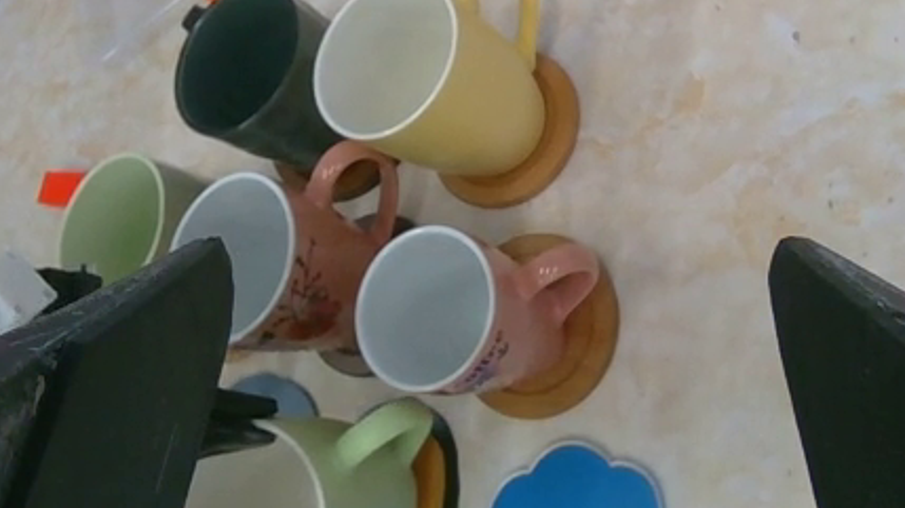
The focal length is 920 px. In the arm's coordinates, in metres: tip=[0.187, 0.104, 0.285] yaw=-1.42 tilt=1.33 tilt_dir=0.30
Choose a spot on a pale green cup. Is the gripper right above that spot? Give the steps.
Pale green cup: pixel (302, 502)
Where the gripper would land: (848, 420)
Offset right in the picture ≈ -0.216 m
Offset up in the picture ≈ -0.031 m
Picture right, in the arm's axes = (cos(yaw), sin(yaw)) = (cos(-1.42), sin(-1.42)) = (0.150, -0.989)
Picture up, in the arm's axes = (-sin(yaw), cos(yaw)) = (0.989, 0.150)
Move = offset right * picture right + offset up * picture up = -0.216 * (0.150, -0.989) + (-0.031) * (0.989, 0.150) = (-0.063, 0.209) m
Goal = tip + move = (0.187, 0.104) + (-0.063, 0.209) = (0.124, 0.313) m
Length of the move = sqrt((-0.063)^2 + 0.209^2) = 0.218 m
Lined up (within 0.02 m)? 0.218 >= 0.02, so no
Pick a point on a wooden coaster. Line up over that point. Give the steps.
Wooden coaster: pixel (532, 401)
Where the gripper would land: (848, 420)
Offset right in the picture ≈ -0.142 m
Offset up in the picture ≈ 0.016 m
Picture right, in the arm's axes = (cos(yaw), sin(yaw)) = (cos(-1.42), sin(-1.42)) = (0.150, -0.989)
Picture up, in the arm's axes = (-sin(yaw), cos(yaw)) = (0.989, 0.150)
Move = offset right * picture right + offset up * picture up = -0.142 * (0.150, -0.989) + 0.016 * (0.989, 0.150) = (-0.005, 0.143) m
Goal = tip + move = (0.187, 0.104) + (-0.005, 0.143) = (0.182, 0.247) m
Length of the move = sqrt((-0.005)^2 + 0.143^2) = 0.143 m
Lined up before the move (within 0.02 m)? 0.143 >= 0.02, so no
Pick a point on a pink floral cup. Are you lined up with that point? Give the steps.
Pink floral cup: pixel (296, 247)
Where the gripper would land: (848, 420)
Offset right in the picture ≈ -0.204 m
Offset up in the picture ≈ 0.074 m
Picture right, in the arm's axes = (cos(yaw), sin(yaw)) = (cos(-1.42), sin(-1.42)) = (0.150, -0.989)
Picture up, in the arm's axes = (-sin(yaw), cos(yaw)) = (0.989, 0.150)
Move = offset right * picture right + offset up * picture up = -0.204 * (0.150, -0.989) + 0.074 * (0.989, 0.150) = (0.043, 0.213) m
Goal = tip + move = (0.187, 0.104) + (0.043, 0.213) = (0.230, 0.317) m
Length of the move = sqrt(0.043^2 + 0.213^2) = 0.217 m
Lined up (within 0.02 m)? 0.217 >= 0.02, so no
